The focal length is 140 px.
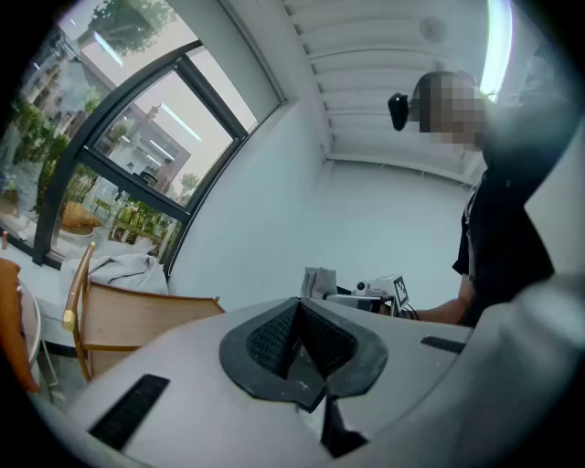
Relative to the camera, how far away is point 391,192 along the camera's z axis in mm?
1483

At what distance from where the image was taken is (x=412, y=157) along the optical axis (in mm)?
1359

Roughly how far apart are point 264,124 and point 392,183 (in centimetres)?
164.7

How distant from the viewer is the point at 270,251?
1.355 metres

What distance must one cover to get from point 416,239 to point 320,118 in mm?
1798

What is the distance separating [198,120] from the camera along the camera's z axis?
0.721 metres

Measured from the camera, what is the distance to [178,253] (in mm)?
820

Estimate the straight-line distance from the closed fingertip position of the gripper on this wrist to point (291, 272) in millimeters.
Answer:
1410

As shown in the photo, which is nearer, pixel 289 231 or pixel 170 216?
pixel 170 216

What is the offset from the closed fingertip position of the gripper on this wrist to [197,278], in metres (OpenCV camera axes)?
(-0.648, 0.253, 0.675)

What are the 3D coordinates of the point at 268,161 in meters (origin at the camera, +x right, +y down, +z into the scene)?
(-0.217, -0.591, 1.065)

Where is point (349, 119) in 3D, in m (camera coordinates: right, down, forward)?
(0.697, -1.434, 1.392)

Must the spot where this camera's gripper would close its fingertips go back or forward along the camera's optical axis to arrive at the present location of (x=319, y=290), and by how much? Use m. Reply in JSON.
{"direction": "forward", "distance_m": 0.087}

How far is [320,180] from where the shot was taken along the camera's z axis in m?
1.868

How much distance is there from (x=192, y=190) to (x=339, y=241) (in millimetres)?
1460

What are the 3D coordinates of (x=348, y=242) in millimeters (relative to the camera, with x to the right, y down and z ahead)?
(590, 113, 1445)

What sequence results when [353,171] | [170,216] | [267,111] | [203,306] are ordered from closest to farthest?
[203,306]
[170,216]
[267,111]
[353,171]

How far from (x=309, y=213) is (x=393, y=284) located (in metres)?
1.553

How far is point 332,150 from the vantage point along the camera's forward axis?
1873 mm

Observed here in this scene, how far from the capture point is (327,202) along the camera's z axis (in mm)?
1706

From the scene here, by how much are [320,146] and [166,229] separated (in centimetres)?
203.2

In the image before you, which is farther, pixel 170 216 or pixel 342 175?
pixel 342 175

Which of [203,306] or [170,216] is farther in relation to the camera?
[170,216]

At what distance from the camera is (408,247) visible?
4.015ft

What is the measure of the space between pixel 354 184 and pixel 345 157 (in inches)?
18.52

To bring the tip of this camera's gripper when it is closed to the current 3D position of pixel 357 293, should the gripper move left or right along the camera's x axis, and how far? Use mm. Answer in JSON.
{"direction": "right", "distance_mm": 125}

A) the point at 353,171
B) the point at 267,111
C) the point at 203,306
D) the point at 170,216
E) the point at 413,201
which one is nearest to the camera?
the point at 203,306
